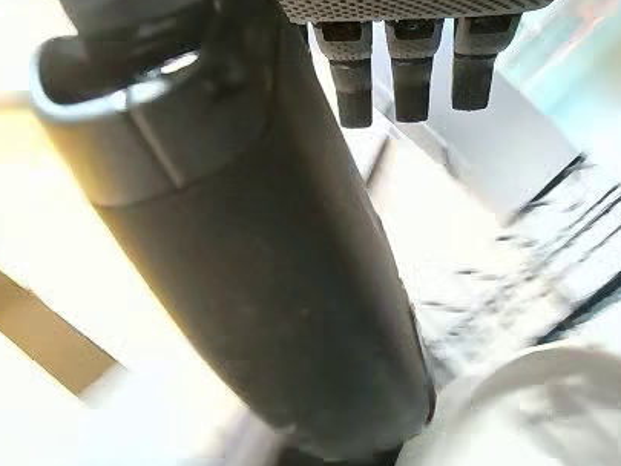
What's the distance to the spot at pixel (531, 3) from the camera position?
7.9 cm
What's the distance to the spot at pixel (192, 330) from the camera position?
7.8 cm
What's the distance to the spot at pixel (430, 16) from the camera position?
8.4 cm
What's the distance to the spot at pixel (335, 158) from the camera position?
7.0 cm
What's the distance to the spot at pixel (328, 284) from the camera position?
7.3 cm
